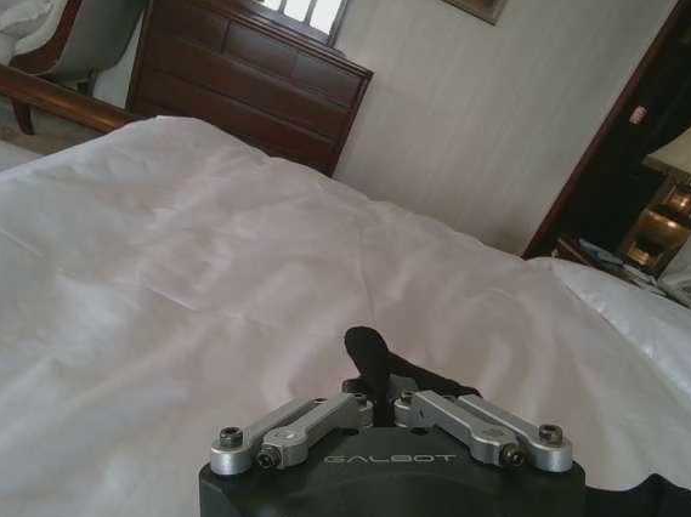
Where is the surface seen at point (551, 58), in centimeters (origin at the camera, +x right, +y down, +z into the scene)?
(127.7, -123.4, 298.3)

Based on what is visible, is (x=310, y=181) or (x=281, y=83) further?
(x=281, y=83)

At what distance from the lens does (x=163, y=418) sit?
1.169 feet

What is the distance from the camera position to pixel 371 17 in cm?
284.5

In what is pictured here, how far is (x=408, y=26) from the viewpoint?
2872 mm

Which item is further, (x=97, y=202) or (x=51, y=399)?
(x=97, y=202)

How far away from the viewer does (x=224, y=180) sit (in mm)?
876

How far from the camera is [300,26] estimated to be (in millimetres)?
2814

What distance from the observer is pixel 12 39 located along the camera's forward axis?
2.188m

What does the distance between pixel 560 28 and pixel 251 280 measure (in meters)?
3.060

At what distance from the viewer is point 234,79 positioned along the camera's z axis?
249.9 centimetres

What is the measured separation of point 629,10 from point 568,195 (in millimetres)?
1131

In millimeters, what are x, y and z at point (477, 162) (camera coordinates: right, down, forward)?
(886, -644, 3220)

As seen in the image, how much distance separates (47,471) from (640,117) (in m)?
3.495

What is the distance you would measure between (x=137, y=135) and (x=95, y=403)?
65.4 centimetres

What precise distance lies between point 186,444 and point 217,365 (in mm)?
99

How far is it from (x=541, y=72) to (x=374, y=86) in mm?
1044

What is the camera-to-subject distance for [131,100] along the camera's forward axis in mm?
2513

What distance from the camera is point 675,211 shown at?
6.657 ft

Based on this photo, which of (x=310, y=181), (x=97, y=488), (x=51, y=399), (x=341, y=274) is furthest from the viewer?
(x=310, y=181)

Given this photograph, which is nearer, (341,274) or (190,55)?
(341,274)

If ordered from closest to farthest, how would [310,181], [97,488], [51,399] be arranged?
1. [97,488]
2. [51,399]
3. [310,181]

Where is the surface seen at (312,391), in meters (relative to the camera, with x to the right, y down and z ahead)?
(-0.031, 0.126, 0.450)
